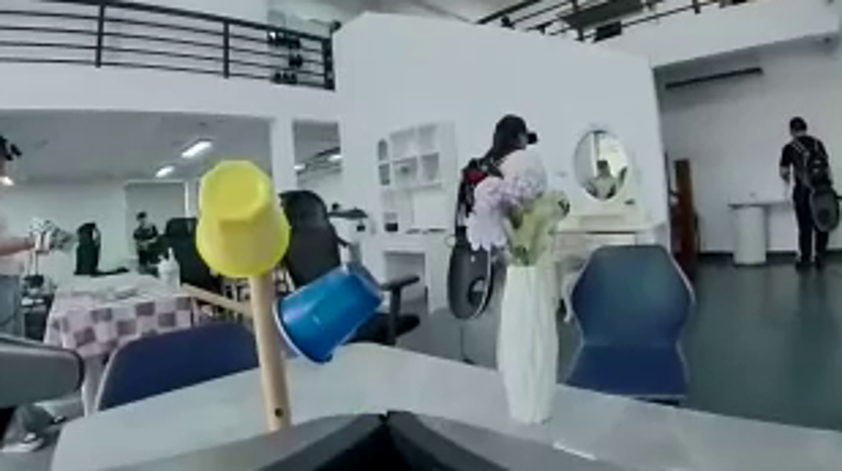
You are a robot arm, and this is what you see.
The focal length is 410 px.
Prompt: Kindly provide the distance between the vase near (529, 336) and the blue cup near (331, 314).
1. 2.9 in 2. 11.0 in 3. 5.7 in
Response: 2.

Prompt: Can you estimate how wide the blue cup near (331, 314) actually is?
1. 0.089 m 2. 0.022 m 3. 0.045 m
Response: 1.

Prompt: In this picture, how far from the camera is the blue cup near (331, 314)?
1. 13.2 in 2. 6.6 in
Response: 1.

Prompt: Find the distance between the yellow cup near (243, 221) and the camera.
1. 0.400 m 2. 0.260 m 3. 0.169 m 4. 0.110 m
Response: 2.

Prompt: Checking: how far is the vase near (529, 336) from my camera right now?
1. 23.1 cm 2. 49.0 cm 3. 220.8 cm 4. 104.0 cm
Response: 2.

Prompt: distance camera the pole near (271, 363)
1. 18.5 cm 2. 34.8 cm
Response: 2.

